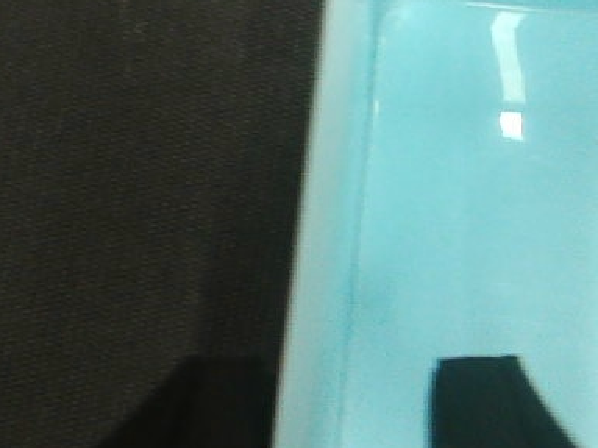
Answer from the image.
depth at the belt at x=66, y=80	20.2 centimeters.
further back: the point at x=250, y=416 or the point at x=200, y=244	The point at x=200, y=244.
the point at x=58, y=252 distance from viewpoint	19.4 centimeters.
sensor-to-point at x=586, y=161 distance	19.1 centimeters.
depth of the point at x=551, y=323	18.7 centimeters.
